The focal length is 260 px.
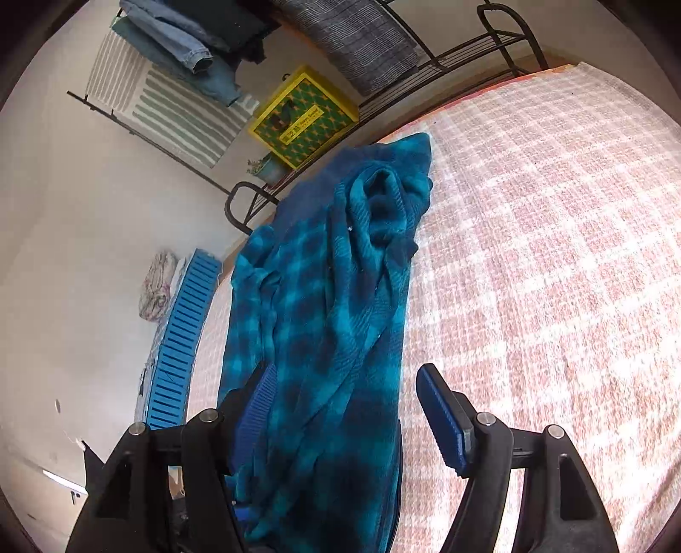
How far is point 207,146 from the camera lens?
888 millimetres

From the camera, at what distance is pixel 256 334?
33.3 centimetres

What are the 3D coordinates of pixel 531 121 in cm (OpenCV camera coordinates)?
(22.5, -20.8, 20.1)

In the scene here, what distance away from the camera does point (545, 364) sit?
0.125 metres

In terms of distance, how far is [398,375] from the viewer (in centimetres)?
19.0

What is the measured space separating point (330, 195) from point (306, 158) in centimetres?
62.4

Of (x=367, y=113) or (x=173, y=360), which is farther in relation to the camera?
(x=173, y=360)

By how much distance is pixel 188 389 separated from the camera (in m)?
1.568

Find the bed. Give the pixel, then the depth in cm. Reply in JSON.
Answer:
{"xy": [553, 212], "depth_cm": 15.6}

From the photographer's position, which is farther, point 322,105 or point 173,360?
point 173,360

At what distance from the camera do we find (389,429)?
167mm

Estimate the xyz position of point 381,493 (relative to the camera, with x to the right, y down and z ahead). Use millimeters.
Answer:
(26, 137, 141)

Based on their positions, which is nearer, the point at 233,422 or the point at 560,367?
the point at 233,422

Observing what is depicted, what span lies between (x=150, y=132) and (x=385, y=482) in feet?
4.716

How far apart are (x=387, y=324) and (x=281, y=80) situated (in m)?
1.077

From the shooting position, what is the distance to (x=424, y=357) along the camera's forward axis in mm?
183

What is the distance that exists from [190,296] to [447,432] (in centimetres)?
218.5

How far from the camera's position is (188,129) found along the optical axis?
811mm
